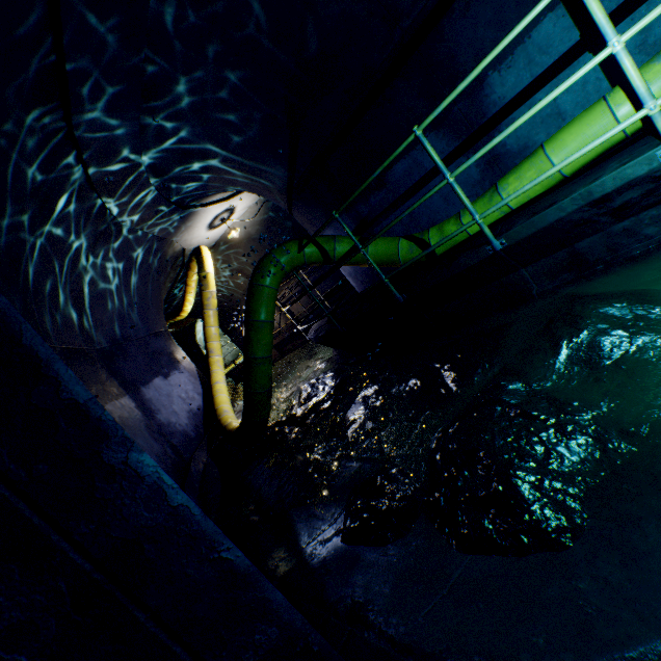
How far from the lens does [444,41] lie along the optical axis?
11.7ft

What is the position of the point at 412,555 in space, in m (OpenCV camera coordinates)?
(0.45, 1.24, 1.83)

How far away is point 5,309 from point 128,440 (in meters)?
0.41

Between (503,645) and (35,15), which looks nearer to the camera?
(503,645)

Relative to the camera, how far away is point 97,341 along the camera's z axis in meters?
5.84

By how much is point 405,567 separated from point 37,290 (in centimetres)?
523

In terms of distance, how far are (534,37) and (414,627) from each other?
15.5 ft

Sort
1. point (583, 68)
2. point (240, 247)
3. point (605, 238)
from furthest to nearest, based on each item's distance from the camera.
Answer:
1. point (240, 247)
2. point (605, 238)
3. point (583, 68)

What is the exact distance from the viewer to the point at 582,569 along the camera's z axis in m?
1.32

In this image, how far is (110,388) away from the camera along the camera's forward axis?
5.22m

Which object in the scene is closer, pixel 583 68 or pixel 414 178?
pixel 583 68

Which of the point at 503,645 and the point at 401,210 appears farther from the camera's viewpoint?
the point at 401,210

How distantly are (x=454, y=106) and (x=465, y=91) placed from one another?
6.5 inches

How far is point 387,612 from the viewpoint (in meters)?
1.45

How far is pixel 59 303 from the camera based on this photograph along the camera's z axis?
4.86m

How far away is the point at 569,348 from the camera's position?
2.36 meters

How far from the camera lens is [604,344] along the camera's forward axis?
213 cm

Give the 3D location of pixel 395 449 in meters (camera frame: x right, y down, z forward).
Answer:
(0.59, 1.09, 3.05)

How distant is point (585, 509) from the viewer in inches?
60.7

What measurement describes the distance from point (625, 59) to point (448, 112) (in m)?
2.07

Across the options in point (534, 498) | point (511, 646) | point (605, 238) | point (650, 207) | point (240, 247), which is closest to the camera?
point (511, 646)

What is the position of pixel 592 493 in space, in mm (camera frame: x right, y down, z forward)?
(1251, 776, 1590)

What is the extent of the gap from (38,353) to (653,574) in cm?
204
